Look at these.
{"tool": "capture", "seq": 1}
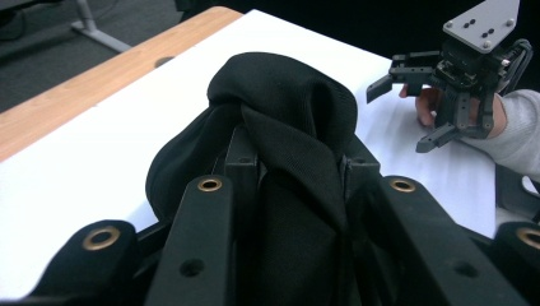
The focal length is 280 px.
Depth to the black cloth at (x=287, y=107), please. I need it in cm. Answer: 9
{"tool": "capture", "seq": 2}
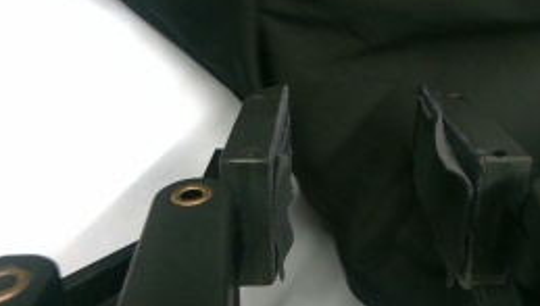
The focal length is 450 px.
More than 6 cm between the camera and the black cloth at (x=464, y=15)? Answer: Yes
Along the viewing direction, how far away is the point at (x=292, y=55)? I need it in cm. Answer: 13
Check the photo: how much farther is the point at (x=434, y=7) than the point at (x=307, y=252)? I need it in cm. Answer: 3
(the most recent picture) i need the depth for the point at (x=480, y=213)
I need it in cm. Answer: 7
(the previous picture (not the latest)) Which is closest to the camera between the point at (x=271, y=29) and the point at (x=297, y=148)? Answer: point at (x=297, y=148)
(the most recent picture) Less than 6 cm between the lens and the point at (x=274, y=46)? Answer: No
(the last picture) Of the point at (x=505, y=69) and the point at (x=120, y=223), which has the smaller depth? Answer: point at (x=120, y=223)
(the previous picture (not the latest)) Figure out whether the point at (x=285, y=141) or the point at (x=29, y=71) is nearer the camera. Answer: point at (x=285, y=141)
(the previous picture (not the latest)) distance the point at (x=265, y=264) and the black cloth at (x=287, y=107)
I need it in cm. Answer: 5
